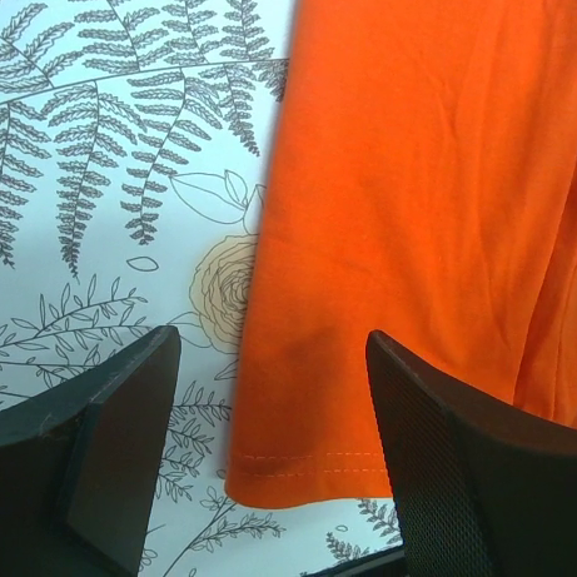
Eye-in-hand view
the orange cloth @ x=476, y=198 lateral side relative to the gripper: right
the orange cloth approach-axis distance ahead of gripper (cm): 5.7
